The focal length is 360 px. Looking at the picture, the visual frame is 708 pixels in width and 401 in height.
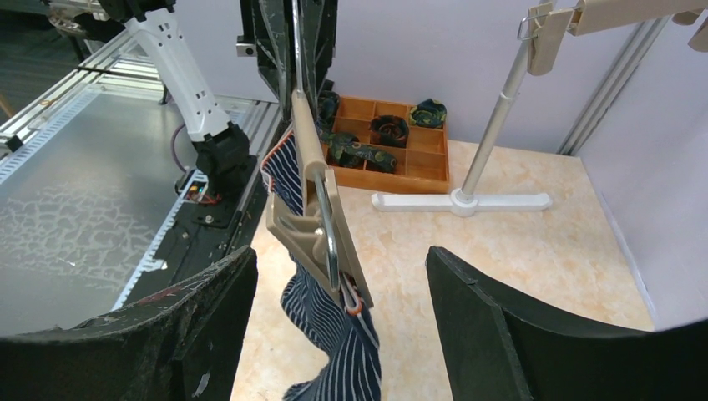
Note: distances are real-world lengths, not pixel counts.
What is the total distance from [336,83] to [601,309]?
2.356 feet

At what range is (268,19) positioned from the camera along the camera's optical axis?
230 millimetres

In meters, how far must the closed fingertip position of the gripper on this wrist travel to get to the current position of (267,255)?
0.518

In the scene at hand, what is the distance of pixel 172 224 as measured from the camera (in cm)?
65.9

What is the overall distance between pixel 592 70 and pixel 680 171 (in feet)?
0.955

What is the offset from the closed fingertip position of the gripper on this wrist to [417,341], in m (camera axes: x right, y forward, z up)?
(0.101, 0.407, -0.193)

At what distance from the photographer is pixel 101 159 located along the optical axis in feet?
2.462

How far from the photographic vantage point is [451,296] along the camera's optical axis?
0.383 feet

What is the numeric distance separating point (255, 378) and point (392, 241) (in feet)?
1.063

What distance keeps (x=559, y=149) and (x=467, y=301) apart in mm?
989

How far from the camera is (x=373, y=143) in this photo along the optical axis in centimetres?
79.4

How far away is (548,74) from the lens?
0.794 meters

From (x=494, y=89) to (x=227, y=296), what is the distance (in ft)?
2.845

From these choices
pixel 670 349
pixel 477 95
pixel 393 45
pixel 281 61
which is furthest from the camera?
pixel 477 95

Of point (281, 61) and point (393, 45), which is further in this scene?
point (393, 45)

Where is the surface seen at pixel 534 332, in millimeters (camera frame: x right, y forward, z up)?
(33, 66, -24)

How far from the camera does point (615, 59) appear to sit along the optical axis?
0.752 metres

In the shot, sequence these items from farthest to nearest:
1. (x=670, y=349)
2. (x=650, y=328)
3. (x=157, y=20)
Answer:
1. (x=650, y=328)
2. (x=157, y=20)
3. (x=670, y=349)

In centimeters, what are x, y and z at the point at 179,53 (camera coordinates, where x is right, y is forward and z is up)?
(-26.0, 53.2, 22.2)

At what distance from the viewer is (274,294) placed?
591 mm

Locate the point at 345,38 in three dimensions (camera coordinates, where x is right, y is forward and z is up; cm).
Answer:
(-2.0, 79.4, 36.2)

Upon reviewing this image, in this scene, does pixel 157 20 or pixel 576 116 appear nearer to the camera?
pixel 157 20

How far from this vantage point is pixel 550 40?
0.308 metres

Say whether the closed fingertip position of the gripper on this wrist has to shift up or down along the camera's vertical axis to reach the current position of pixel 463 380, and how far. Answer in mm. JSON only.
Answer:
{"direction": "down", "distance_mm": 31}

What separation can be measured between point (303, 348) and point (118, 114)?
721mm

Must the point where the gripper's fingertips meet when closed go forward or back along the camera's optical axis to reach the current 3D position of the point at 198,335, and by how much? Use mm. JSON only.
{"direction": "back", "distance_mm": 60}
